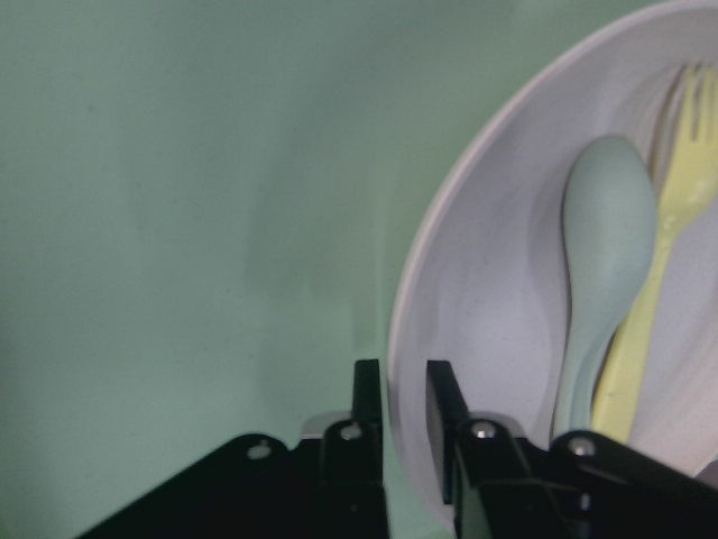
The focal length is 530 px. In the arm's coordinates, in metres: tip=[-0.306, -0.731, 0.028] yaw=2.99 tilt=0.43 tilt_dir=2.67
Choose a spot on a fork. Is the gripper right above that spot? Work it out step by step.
Fork: at (689, 190)
Where the gripper would land: (405, 395)
Gap right in the image: about 0.106 m
Gap up in the image: about 0.053 m
Image right, in the arm's axes = (cos(yaw), sin(yaw)) = (cos(2.99), sin(2.99)) = (-0.989, 0.151)
Image up, in the arm's axes = (-sin(yaw), cos(yaw)) = (-0.151, -0.989)
Move = gap right * image right + gap up * image up = 0.106 * (-0.989, 0.151) + 0.053 * (-0.151, -0.989) = (-0.113, -0.036) m
New position = tip + move = (-0.306, -0.731) + (-0.113, -0.036) = (-0.419, -0.767) m
Length of the move = sqrt((-0.113)^2 + (-0.036)^2) = 0.119 m
Lined up (within 0.02 m)? 0.119 >= 0.02, so no
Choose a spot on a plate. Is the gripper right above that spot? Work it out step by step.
Plate: at (482, 303)
Where the gripper would land: (405, 395)
Gap right in the image: about 0.037 m
Gap up in the image: about 0.017 m
Image right, in the arm's axes = (cos(yaw), sin(yaw)) = (cos(2.99), sin(2.99)) = (-0.989, 0.151)
Image up, in the arm's axes = (-sin(yaw), cos(yaw)) = (-0.151, -0.989)
Move = gap right * image right + gap up * image up = 0.037 * (-0.989, 0.151) + 0.017 * (-0.151, -0.989) = (-0.039, -0.011) m
New position = tip + move = (-0.306, -0.731) + (-0.039, -0.011) = (-0.345, -0.742) m
Length of the move = sqrt((-0.039)^2 + (-0.011)^2) = 0.041 m
Lined up (within 0.02 m)? 0.041 >= 0.02, so no
